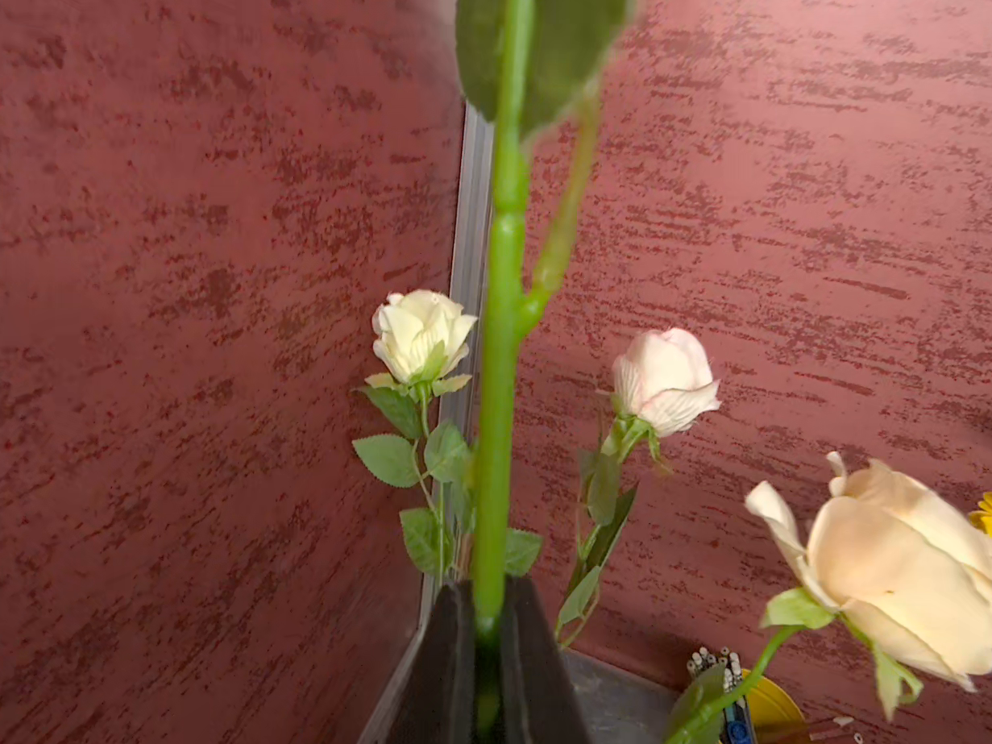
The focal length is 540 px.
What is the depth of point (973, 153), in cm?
42.1
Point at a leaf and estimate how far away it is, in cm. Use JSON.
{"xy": [383, 450], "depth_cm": 38.4}
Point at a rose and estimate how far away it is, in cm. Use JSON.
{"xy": [667, 390], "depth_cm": 32.6}
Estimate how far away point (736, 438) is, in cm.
54.5
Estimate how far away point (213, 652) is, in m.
0.32
